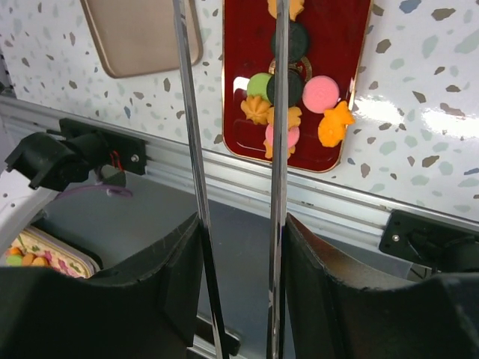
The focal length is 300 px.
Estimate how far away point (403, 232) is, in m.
0.397
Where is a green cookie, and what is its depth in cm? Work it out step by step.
Position in the image: (258, 82)
Edges: (257, 94), (260, 72)
Size in the image = sqrt((260 - 257)**2 + (94 - 72)**2) = 22 px
Physical size ~ 2.8 cm
Depth = focal length * physical size / size in the image = 300 * 2.8 / 22 = 38.2 cm
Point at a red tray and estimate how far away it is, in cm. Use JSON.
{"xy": [334, 22], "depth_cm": 32.5}
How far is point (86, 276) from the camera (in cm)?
69.5
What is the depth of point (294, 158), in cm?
41.1
